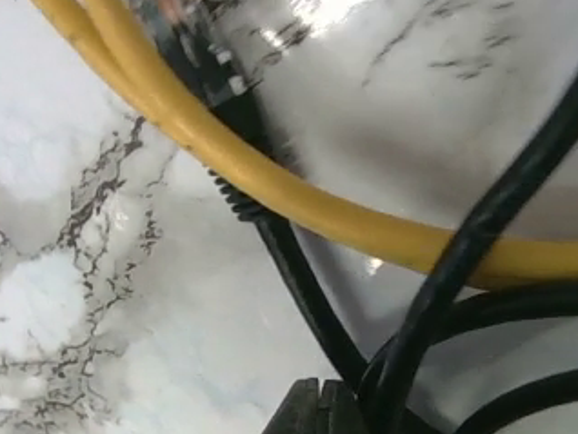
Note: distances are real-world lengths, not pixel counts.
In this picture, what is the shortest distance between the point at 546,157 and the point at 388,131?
2.9cm

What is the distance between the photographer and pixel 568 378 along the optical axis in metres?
0.124

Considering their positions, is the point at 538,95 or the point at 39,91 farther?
the point at 39,91

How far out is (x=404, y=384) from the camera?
125 millimetres

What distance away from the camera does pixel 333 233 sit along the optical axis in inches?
4.64

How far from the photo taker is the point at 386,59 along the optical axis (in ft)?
0.387

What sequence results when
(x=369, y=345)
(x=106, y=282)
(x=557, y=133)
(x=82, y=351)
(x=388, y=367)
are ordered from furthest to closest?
(x=82, y=351) > (x=106, y=282) > (x=369, y=345) > (x=388, y=367) > (x=557, y=133)

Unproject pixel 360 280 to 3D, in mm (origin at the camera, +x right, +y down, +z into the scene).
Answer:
(14, 13, 142)

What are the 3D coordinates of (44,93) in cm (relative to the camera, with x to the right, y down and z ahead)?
(-5.2, -2.6, 16.0)

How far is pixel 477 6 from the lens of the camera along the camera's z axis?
107 millimetres

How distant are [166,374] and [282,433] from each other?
0.088 metres

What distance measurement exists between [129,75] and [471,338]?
77 millimetres

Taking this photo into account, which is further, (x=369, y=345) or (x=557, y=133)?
(x=369, y=345)

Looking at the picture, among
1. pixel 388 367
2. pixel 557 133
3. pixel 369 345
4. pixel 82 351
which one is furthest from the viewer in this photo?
pixel 82 351

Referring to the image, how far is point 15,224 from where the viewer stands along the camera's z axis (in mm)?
189

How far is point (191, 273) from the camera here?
0.165m

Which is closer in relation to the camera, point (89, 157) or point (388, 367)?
point (388, 367)

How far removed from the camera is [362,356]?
0.146 m

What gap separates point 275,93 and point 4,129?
0.246ft

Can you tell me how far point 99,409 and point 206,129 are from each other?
0.422 ft

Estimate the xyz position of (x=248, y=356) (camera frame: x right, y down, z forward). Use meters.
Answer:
(-0.010, 0.034, 0.170)

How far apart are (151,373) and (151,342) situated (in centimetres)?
1.2

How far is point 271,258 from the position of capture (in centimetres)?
14.3
